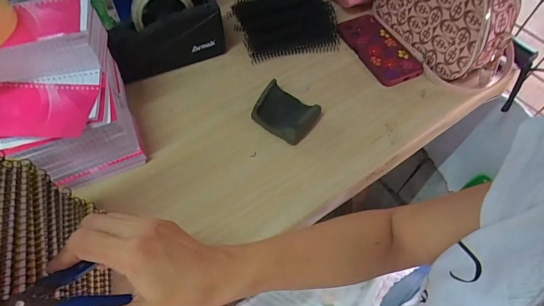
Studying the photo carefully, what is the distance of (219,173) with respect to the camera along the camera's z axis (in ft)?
1.55

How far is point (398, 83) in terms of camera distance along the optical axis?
571 mm

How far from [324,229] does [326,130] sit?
0.648 feet

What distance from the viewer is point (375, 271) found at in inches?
14.19

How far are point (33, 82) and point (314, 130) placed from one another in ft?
1.24

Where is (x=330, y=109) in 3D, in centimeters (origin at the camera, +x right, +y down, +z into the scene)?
(9.3, -7.0, 53.1)

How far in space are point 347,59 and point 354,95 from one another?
9.1cm

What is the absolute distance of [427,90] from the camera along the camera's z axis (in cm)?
55.9

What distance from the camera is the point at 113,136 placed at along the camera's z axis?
0.41 meters

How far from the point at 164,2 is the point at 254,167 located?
0.29 meters

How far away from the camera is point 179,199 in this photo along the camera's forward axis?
1.443ft

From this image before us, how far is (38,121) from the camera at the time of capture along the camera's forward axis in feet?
1.25

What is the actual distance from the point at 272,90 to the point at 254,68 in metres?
0.09

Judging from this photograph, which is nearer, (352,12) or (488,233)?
(488,233)

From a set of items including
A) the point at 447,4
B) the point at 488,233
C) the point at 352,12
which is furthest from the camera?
the point at 352,12

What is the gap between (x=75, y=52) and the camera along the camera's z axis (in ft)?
1.32

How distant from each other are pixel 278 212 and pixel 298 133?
12.4cm

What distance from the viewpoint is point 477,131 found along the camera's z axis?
0.76 m

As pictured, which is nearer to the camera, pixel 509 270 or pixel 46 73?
pixel 509 270

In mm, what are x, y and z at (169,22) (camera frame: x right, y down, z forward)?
(-163, -208, 527)

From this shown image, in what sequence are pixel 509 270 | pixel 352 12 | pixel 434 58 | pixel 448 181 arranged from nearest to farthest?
pixel 509 270 < pixel 434 58 < pixel 352 12 < pixel 448 181

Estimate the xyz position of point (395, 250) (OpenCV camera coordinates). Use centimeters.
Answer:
(12.8, 10.2, 34.4)

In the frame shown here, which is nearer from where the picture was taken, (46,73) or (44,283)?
(44,283)
